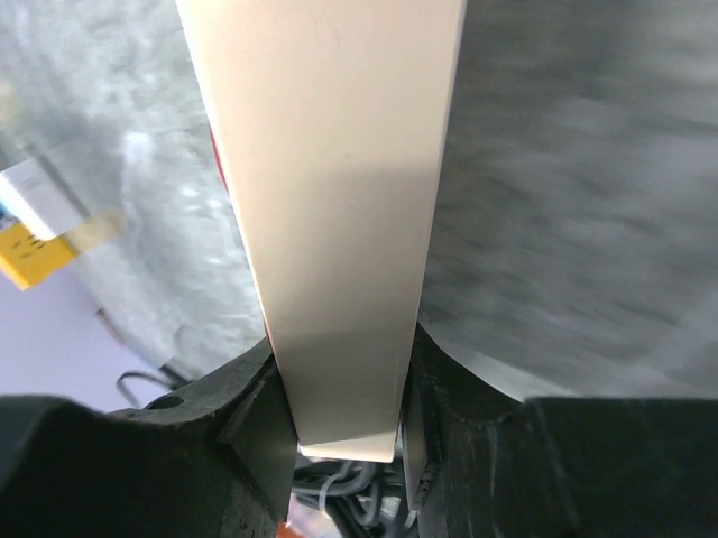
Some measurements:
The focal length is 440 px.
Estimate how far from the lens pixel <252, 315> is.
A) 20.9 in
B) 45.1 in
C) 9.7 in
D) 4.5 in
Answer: C
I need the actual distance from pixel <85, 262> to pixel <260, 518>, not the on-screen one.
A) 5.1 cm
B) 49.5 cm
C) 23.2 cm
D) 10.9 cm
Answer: B
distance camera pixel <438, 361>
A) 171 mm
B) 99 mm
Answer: B
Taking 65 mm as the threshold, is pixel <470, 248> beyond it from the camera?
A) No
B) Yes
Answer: B
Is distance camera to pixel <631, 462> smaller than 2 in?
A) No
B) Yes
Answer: B
